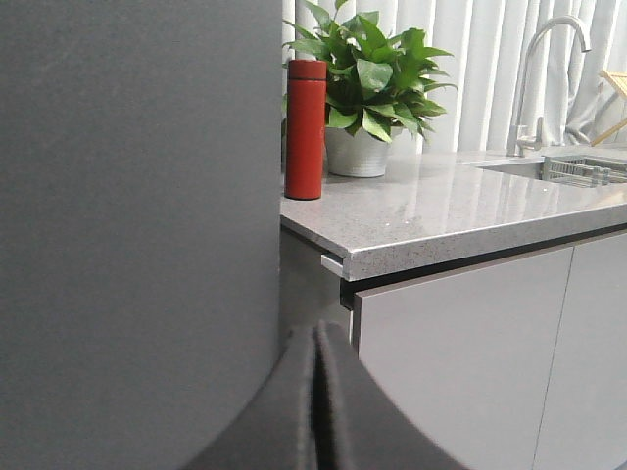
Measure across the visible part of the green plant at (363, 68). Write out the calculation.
True span ≈ 22.2 cm
Edges: (341, 127), (379, 30)
Span in the image = √((379 − 341)² + (127 − 30)²) = 104 px
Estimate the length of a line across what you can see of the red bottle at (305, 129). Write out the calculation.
True span ≈ 6.6 cm
Edges: (287, 129), (323, 130)
Span in the image = √((323 − 287)² + (130 − 129)²) = 36 px
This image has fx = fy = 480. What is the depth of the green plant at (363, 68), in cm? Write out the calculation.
Depth = focal length × true span ÷ span in the image = 480 × 22.2 ÷ 104 = 102.5 cm
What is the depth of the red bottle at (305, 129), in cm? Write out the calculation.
Depth = focal length × true span ÷ span in the image = 480 × 6.6 ÷ 36 = 88.0 cm
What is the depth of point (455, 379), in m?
0.834
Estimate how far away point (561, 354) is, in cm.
97.5
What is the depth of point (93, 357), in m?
0.394
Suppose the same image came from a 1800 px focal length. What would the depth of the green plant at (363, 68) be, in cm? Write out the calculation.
Depth = focal length × true span ÷ span in the image = 1800 × 22.2 ÷ 104 = 384.2 cm
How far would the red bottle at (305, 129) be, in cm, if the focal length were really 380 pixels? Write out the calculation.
Depth = focal length × true span ÷ span in the image = 380 × 6.6 ÷ 36 = 69.7 cm
